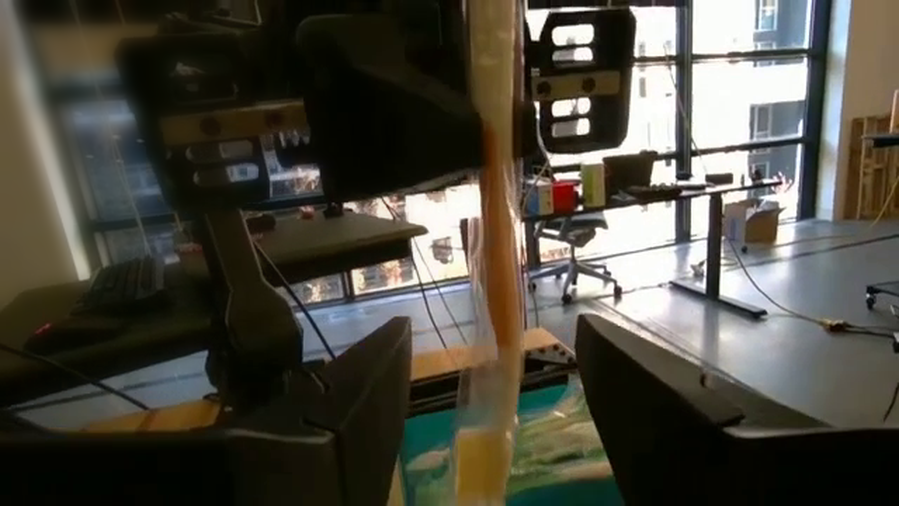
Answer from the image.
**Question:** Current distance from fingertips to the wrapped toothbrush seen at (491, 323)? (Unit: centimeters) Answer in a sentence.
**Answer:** The gap between the jaw tips and the wrapped toothbrush seen at (491, 323) is about 0.3 centimeters.

